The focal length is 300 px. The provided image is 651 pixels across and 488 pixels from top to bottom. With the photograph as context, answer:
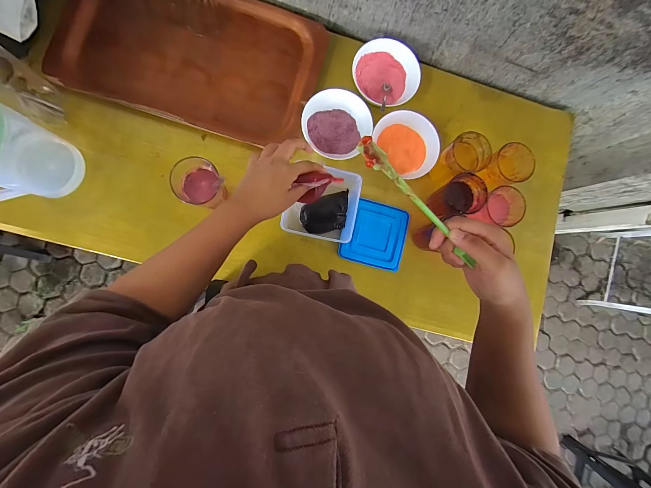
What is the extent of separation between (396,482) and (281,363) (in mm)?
95

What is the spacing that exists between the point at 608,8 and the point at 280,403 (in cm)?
75.3

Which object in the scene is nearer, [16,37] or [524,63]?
[16,37]

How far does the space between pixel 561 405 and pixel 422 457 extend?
196.1cm

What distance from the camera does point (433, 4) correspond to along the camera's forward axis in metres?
0.558

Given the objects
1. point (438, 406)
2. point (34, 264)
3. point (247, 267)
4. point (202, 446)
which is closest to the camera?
point (202, 446)

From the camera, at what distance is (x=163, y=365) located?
0.697ft

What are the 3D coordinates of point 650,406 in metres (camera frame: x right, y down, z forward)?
(1.772, 0.890, 1.618)

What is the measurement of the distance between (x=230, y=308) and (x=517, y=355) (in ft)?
1.036

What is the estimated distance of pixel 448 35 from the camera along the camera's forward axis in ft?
2.013

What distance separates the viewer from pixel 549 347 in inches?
60.89

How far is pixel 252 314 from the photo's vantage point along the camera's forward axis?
9.62 inches

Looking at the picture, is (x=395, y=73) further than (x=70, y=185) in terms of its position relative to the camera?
Yes

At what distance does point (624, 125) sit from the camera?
0.751m

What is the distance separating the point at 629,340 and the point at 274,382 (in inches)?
86.99

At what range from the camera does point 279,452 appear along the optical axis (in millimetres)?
158

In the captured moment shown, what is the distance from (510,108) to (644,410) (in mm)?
1980

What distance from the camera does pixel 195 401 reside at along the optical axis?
180mm

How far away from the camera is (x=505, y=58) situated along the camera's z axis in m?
0.635

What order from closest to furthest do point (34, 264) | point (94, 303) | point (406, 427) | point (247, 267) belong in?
point (406, 427) < point (94, 303) < point (247, 267) < point (34, 264)

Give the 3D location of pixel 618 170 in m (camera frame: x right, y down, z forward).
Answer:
(0.805, -0.201, 0.814)

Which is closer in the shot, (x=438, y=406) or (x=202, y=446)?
(x=202, y=446)

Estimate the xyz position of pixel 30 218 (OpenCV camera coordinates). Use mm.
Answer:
(-569, -49, 571)
